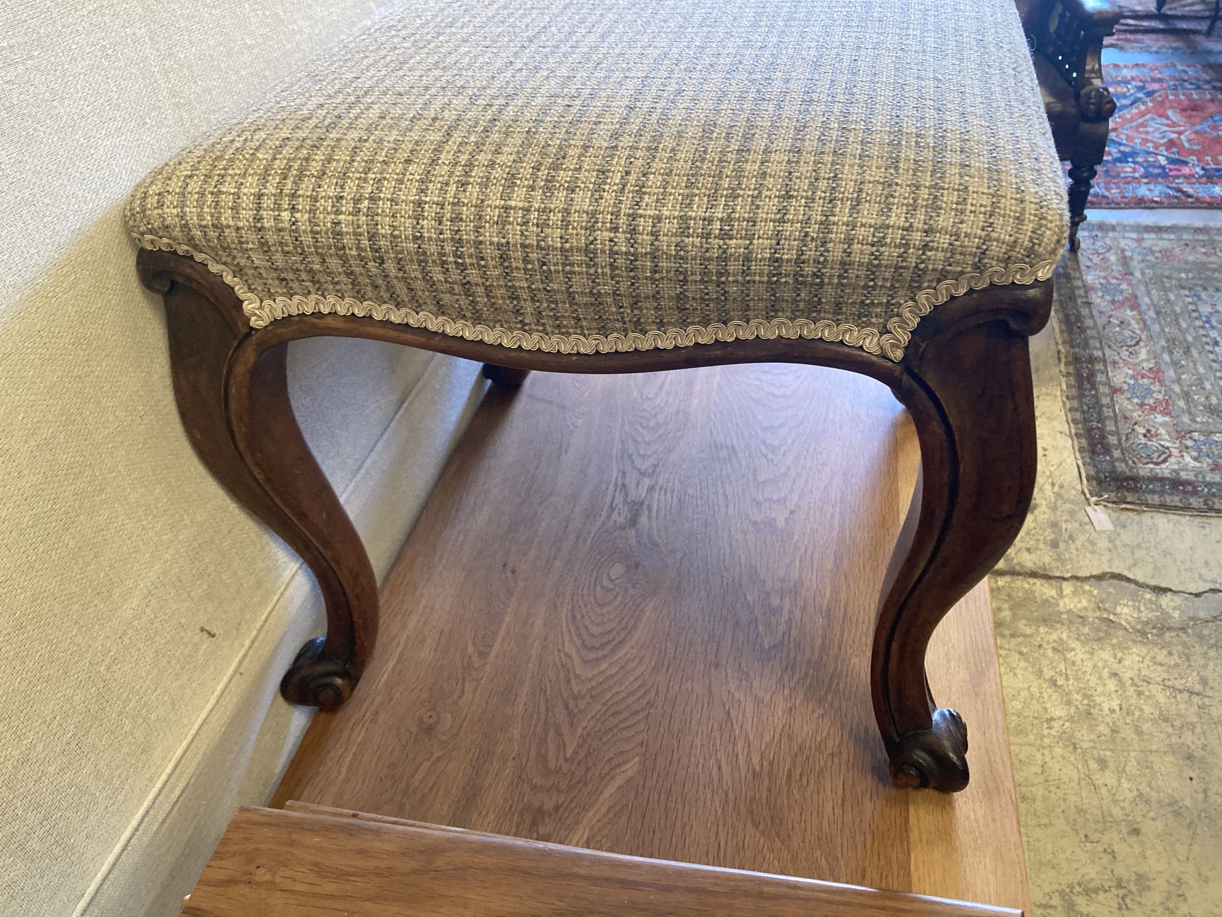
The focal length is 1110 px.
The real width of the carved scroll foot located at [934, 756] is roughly five centimetres.
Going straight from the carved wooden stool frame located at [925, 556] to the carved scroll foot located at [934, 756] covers fifteen centimetres.
